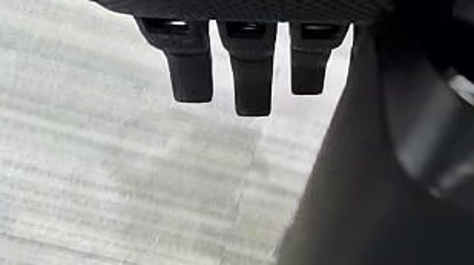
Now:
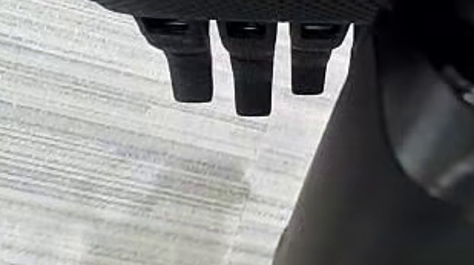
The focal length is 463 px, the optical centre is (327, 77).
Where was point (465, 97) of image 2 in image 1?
on the gripper
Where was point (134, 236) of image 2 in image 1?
[150, 166]
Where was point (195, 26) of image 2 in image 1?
on the gripper
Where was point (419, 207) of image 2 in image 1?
on the gripper
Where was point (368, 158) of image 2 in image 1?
on the gripper
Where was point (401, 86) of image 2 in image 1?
on the gripper
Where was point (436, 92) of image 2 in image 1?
on the gripper
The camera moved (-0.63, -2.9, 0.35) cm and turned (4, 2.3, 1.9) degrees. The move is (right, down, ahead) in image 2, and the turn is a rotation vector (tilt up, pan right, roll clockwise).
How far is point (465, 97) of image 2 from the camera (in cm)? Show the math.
Match in image 1: it moves with the camera, so can't triangulate
Depth ~ 6.4 cm
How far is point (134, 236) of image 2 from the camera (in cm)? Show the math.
Match in image 1: (150, 166)
Lens distortion: small
With the camera's turn undone = (150, 166) rotated by (-4, -2.3, -1.9) degrees = (129, 208)
Parallax in y = 208 - 236 = -28 px
Pixels from centre = 208 - 77 = 131 px
Depth = (focal length * move down - pixels from centre * move ahead) / parallax = (463 * (-2.9) - 131 * 0.35) / (-28) = (-1342.7 - 45.85) / (-28) = -1388.55 / (-28) = 49.6 cm
